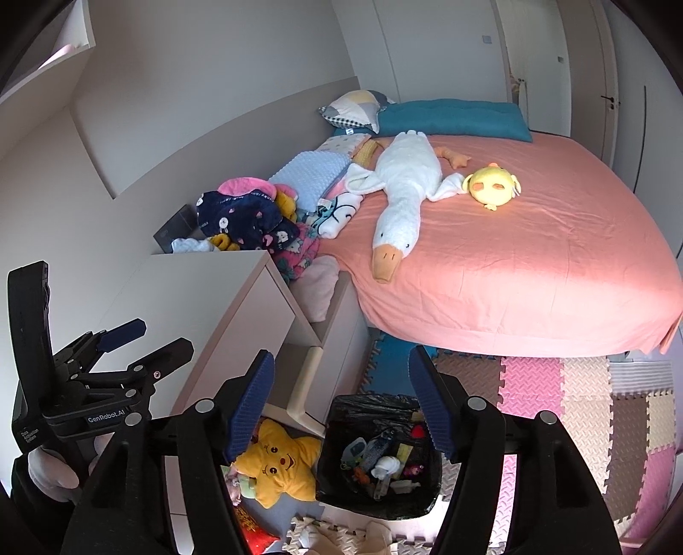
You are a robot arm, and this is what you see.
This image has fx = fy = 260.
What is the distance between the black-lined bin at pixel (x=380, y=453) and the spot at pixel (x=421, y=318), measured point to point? The estimated distance from the spot at pixel (x=421, y=318) to the black-lined bin at pixel (x=380, y=453) is 48.3 cm.
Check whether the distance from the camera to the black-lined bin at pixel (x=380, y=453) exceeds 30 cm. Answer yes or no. yes
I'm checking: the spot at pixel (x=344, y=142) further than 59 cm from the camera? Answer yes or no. yes
